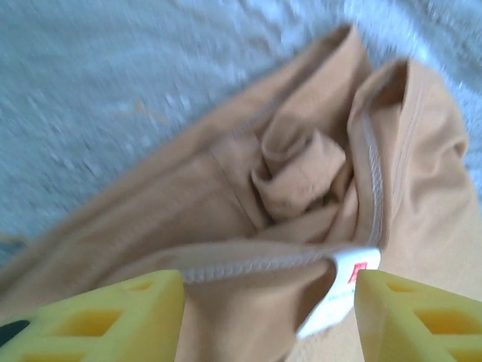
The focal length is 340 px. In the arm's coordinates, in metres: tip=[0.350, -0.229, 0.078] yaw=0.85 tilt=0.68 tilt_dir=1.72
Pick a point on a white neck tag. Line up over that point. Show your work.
White neck tag: pixel (347, 286)
Going straight down, the gripper lands at: (241, 272)
Error right in the image ≈ 0.039 m
Error up in the image ≈ -0.008 m
Image right, in the arm's axes = (cos(yaw), sin(yaw)) = (cos(0.85), sin(0.85)) = (0.660, 0.751)
Image up, in the arm's axes = (-sin(yaw), cos(yaw)) = (-0.751, 0.660)
Move = error right * image right + error up * image up = 0.039 * (0.660, 0.751) + (-0.008) * (-0.751, 0.660) = (0.032, 0.024) m
Goal = tip + move = (0.350, -0.229) + (0.032, 0.024) = (0.382, -0.205) m
Distance to move = sqrt(0.032^2 + 0.024^2) = 0.040 m
Lined up before moving (within 0.02 m)? 0.040 >= 0.02, so no
